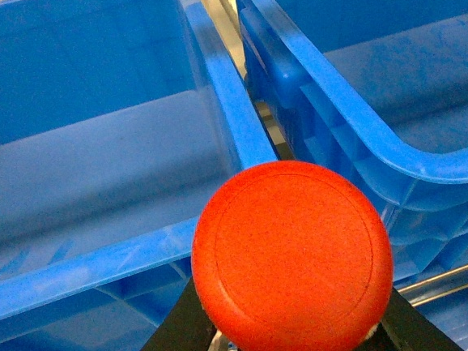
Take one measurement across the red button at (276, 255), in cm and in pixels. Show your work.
Physical size ≈ 3.9 cm
Edge pixels: (192, 255), (392, 255)
Size in the image = 392 − 192 = 200 px
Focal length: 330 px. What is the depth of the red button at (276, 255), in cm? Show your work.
Depth = focal length × physical size / size in the image = 330 × 3.9 / 200 = 6.4 cm
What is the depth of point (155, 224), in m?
0.331
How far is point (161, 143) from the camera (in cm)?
39.0
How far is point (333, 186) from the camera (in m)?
0.066
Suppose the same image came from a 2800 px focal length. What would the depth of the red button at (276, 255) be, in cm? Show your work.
Depth = focal length × physical size / size in the image = 2800 × 3.9 / 200 = 54.6 cm
